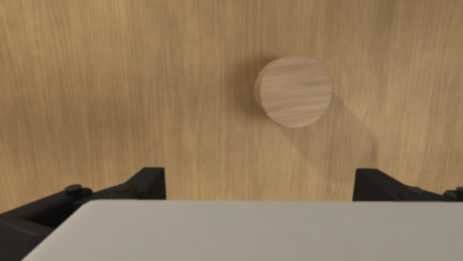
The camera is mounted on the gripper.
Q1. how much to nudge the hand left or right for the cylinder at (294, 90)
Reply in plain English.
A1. The off-center distance of the cylinder at (294, 90) from the gripper centerline is 3.4cm right.

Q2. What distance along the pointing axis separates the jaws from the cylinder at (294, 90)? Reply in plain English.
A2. The cylinder at (294, 90) lies ahead of the gripper tips, along the gripper axis, by 10.0cm.

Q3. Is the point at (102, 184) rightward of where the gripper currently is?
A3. nope

